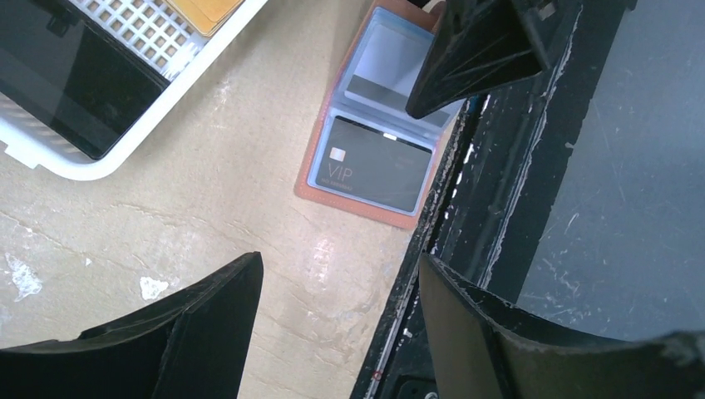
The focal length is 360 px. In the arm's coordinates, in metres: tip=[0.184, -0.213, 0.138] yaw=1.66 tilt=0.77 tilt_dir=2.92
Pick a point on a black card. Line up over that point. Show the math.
Black card: at (373, 168)
Spot straight below the gripper: (296, 214)
Gap right in the picture ≈ 0.059 m
Gap up in the picture ≈ 0.036 m
Picture right, in the arm's axes = (cos(yaw), sin(yaw)) = (cos(1.66), sin(1.66)) = (-0.089, 0.996)
Picture up, in the arm's axes = (-sin(yaw), cos(yaw)) = (-0.996, -0.089)
Move = gap right × picture right + gap up × picture up = 0.059 × (-0.089, 0.996) + 0.036 × (-0.996, -0.089) = (-0.041, 0.056) m
New position = tip + move = (0.184, -0.213) + (-0.041, 0.056) = (0.143, -0.157) m
Length of the move = √((-0.041)² + 0.056²) = 0.069 m
Lined up to begin with (within 0.02 m)? 0.069 ≥ 0.02, so no
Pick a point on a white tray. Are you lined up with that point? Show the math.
White tray: at (37, 147)
Spot straight below the gripper: (296, 214)
Gap right in the picture ≈ -0.137 m
Gap up in the picture ≈ 0.046 m
Picture right, in the arm's axes = (cos(yaw), sin(yaw)) = (cos(1.66), sin(1.66)) = (-0.089, 0.996)
Picture up, in the arm's axes = (-sin(yaw), cos(yaw)) = (-0.996, -0.089)
Move = gap right × picture right + gap up × picture up = -0.137 × (-0.089, 0.996) + 0.046 × (-0.996, -0.089) = (-0.034, -0.141) m
New position = tip + move = (0.184, -0.213) + (-0.034, -0.141) = (0.150, -0.354) m
Length of the move = √((-0.034)² + (-0.141)²) = 0.145 m
Lined up (within 0.02 m)? 0.145 ≥ 0.02, so no
